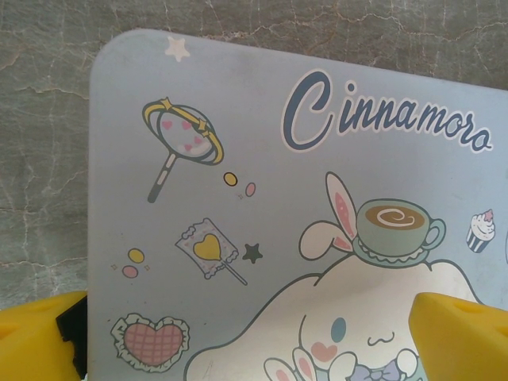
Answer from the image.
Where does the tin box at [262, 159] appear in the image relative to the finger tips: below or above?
above
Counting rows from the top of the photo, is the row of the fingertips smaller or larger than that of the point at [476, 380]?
smaller
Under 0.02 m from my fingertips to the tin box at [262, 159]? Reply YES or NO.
NO
